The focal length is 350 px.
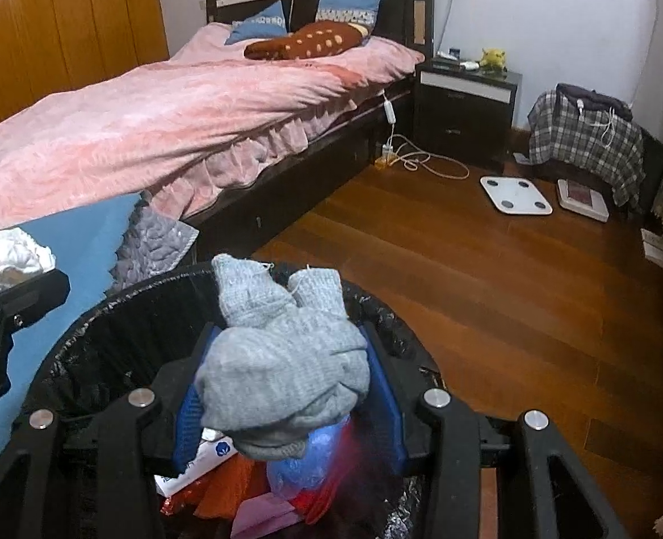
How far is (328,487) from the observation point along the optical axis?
0.742 ft

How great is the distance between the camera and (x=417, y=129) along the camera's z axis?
1650 millimetres

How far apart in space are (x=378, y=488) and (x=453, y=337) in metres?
0.77

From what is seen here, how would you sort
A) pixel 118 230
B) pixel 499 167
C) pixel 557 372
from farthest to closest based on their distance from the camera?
pixel 499 167 > pixel 557 372 > pixel 118 230

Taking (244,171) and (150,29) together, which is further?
(150,29)

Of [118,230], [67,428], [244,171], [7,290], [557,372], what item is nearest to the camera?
[67,428]

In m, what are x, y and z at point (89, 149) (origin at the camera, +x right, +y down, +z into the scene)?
(-0.583, -0.290, 0.661)

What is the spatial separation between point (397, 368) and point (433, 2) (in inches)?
80.41

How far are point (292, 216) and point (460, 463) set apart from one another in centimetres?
122.4

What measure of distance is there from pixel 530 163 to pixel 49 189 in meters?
1.88

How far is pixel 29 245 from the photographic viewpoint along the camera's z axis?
0.375 ft

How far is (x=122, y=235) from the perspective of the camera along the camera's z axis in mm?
428

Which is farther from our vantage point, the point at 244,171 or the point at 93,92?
the point at 93,92

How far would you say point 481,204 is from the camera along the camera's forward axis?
1.34 metres

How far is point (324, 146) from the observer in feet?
4.04

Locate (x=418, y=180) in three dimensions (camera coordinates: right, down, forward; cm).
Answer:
(39.3, -39.0, 148.8)

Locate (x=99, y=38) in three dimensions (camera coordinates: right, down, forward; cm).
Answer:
(-209.8, -214.5, 215.3)

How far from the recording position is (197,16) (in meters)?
2.37

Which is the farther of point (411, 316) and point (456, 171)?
point (456, 171)

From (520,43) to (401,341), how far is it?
6.105ft

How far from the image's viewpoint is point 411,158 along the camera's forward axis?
164.5cm

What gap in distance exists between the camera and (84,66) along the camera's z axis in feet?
7.15

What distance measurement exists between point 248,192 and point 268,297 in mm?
948
